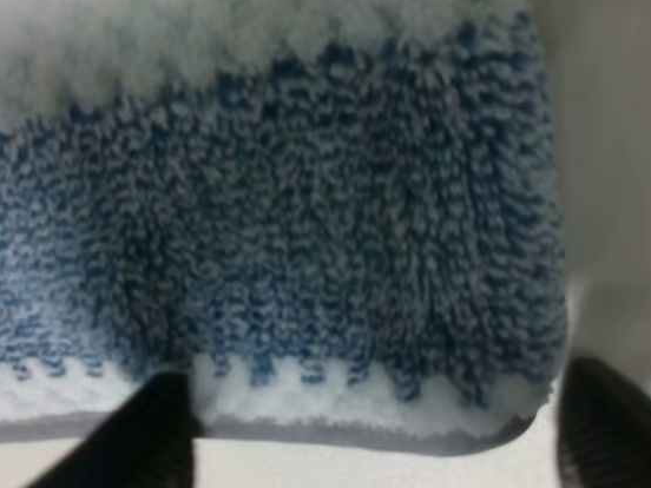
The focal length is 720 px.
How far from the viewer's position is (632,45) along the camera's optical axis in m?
0.091

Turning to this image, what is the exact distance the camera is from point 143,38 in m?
0.104

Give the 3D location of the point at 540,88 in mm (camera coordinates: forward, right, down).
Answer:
(96, 29, -21)

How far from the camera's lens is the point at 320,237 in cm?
10.9

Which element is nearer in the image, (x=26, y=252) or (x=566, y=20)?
(x=566, y=20)

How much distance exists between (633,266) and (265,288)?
0.184 feet

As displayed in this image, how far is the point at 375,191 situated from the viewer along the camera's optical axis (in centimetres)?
10.4

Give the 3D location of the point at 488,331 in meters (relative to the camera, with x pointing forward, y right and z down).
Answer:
(0.107, 0.024, 0.013)

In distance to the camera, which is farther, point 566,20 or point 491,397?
point 491,397

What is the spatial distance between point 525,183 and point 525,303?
0.018 m

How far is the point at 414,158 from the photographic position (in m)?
0.100

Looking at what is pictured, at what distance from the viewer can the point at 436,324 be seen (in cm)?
10.9

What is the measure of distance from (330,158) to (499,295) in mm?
32

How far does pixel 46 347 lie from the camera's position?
12.9 centimetres

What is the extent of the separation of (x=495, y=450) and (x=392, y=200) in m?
0.058

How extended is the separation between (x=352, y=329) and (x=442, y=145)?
3.4cm

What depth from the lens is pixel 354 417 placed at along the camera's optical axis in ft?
0.391

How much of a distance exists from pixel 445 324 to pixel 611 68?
0.043 meters

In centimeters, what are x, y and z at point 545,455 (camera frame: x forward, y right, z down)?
(13.1, 4.0, 3.9)

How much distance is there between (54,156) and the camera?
11.4 cm
